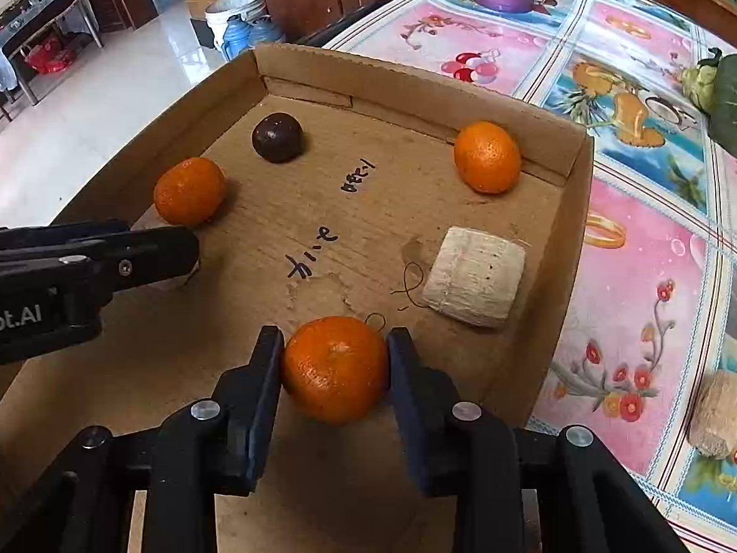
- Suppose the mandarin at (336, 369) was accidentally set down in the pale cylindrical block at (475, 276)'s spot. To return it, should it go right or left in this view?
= left
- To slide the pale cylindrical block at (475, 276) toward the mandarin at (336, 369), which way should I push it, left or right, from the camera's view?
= left
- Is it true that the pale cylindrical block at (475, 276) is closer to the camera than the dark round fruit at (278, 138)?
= yes
